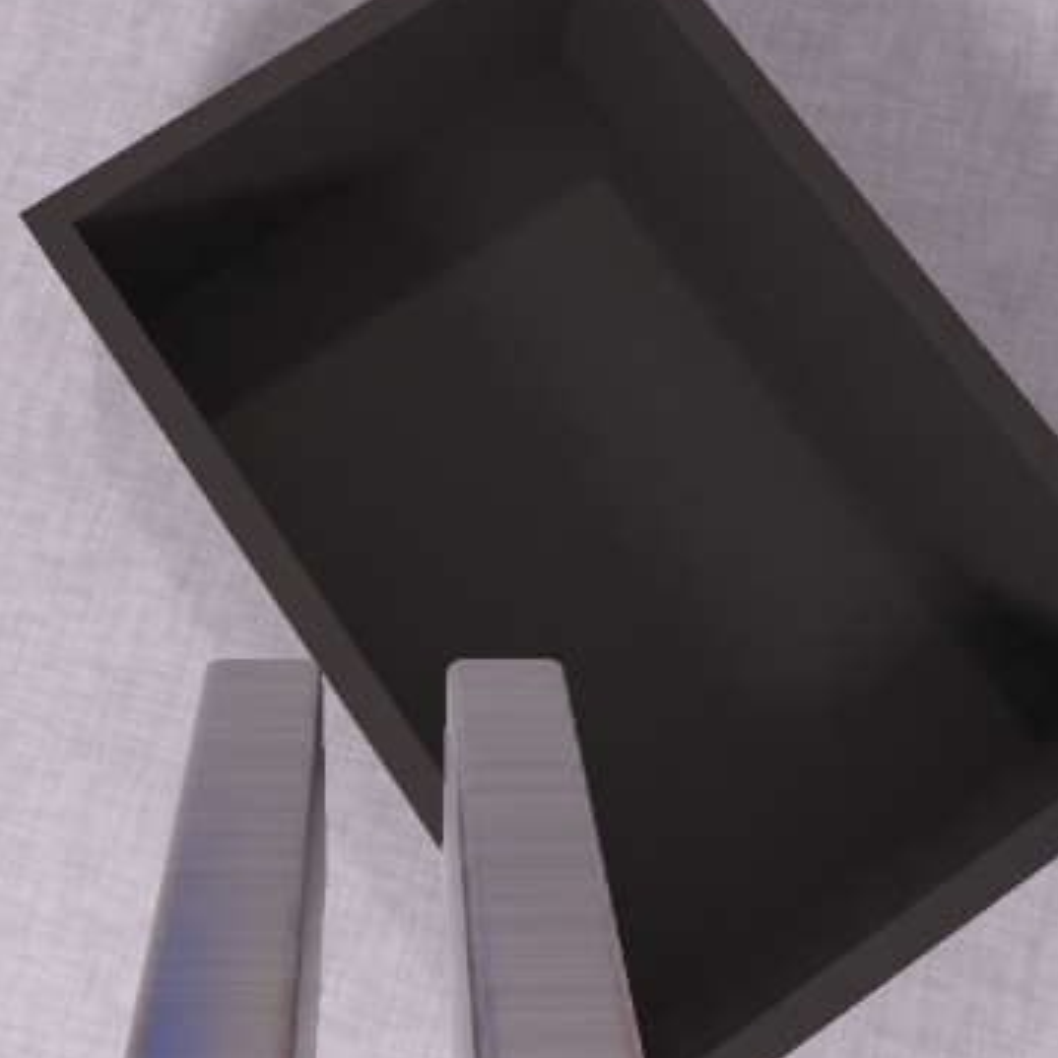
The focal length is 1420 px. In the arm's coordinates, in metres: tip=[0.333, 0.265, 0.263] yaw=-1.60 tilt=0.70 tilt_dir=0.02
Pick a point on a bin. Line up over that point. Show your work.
Bin: pixel (642, 471)
Spot straight below the gripper: (420, 822)
Offset right in the picture ≈ 0.053 m
Offset up in the picture ≈ 0.082 m
Picture right, in the arm's axes = (cos(yaw), sin(yaw)) = (cos(-1.60), sin(-1.60)) = (-0.029, -1.000)
Picture up, in the arm's axes = (-sin(yaw), cos(yaw)) = (1.000, -0.029)
Move = offset right * picture right + offset up * picture up = 0.053 * (-0.029, -1.000) + 0.082 * (1.000, -0.029) = (0.080, -0.055) m
New position = tip + move = (0.333, 0.265) + (0.080, -0.055) = (0.413, 0.210) m
Length of the move = sqrt(0.080^2 + (-0.055)^2) = 0.097 m
Lined up already (within 0.02 m)? 0.097 >= 0.02, so no
